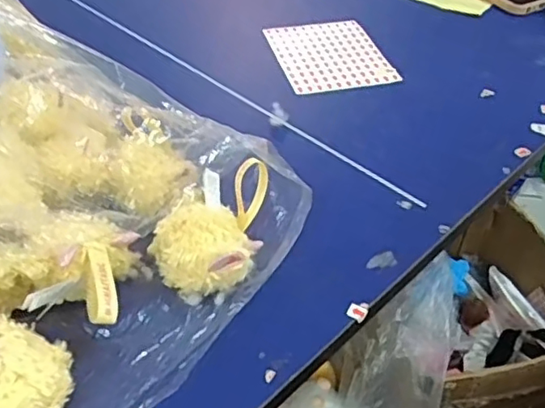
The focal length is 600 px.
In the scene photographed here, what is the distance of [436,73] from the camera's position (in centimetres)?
54.0

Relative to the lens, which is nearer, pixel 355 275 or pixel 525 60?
pixel 355 275

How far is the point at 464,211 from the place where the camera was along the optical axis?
412 mm

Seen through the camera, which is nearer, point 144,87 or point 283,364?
point 283,364

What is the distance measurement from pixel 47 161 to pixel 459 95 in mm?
343

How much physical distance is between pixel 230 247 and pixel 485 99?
29.9 cm

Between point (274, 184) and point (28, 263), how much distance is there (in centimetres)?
14.8

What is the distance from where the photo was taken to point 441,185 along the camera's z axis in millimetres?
436

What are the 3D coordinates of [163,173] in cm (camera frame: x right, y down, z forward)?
(-7.0, -2.0, 40.0)

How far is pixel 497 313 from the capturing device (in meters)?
0.809

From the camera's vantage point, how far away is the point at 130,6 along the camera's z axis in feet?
2.408

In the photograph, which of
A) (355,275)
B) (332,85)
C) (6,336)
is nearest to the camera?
(6,336)

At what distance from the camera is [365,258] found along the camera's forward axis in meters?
0.384

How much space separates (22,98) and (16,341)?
168 mm

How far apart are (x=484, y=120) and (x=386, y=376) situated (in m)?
0.311

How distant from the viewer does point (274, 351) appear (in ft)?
1.097

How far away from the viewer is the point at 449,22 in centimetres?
62.3

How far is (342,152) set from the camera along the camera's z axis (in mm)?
463

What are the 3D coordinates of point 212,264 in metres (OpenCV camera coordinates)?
(-0.034, 0.034, 0.344)

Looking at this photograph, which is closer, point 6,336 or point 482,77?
point 6,336

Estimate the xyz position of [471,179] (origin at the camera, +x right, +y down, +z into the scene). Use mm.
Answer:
(149, -18, 443)

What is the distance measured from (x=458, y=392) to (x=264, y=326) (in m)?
0.411

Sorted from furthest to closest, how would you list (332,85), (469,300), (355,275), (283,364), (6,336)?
(469,300) → (332,85) → (355,275) → (283,364) → (6,336)
